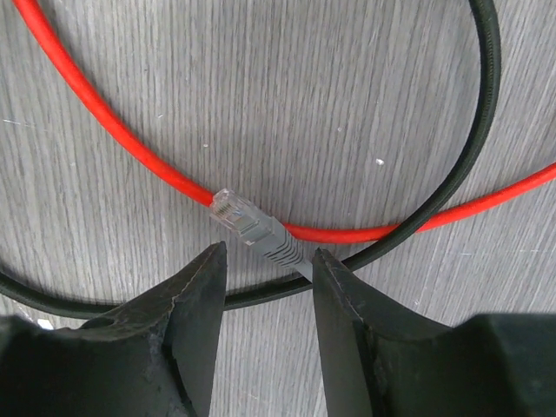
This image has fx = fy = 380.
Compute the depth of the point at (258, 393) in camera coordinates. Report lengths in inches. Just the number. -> 8
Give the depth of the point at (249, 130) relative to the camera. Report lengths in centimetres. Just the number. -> 14
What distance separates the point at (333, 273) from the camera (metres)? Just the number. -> 0.11
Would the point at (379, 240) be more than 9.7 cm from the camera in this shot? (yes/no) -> yes
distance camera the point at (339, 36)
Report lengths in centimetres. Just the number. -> 14
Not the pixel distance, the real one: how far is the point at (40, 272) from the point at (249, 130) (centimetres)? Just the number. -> 10
